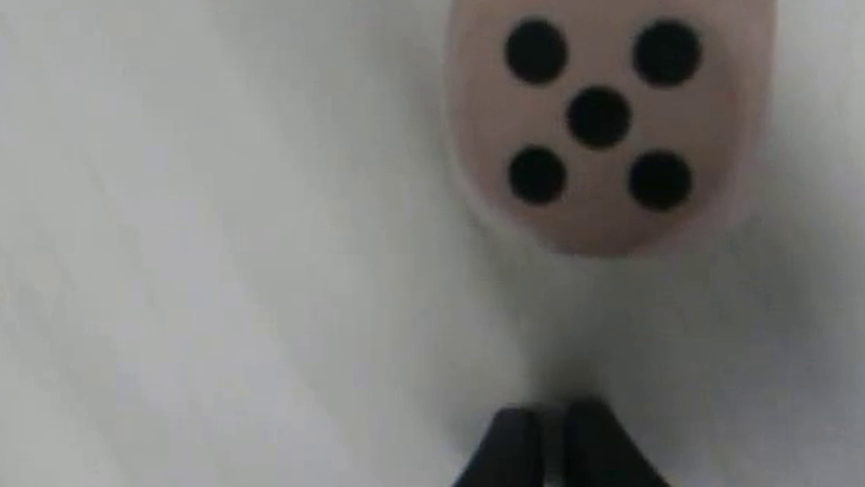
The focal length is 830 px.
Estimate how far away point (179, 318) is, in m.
0.13
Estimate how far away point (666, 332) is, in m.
0.12
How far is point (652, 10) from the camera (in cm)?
7.4
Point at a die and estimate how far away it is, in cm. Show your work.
Pixel: (609, 61)
Edges: (448, 96), (767, 96)
Span in the image = 767 − 448 = 319 px
True span ≈ 3.0 cm
Distance = focal length × true span / span in the image = 830 × 3.0 / 319 = 7.8 cm
